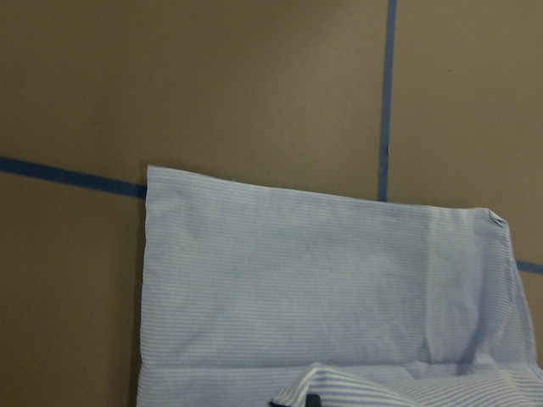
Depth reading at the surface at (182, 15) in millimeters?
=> Approximately 322 mm.
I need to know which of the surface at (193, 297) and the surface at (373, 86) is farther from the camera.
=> The surface at (373, 86).
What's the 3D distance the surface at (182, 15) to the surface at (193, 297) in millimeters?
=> Approximately 225 mm.
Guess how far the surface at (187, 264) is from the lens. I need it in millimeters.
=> Approximately 282 mm.
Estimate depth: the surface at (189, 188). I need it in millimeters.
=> Approximately 291 mm.
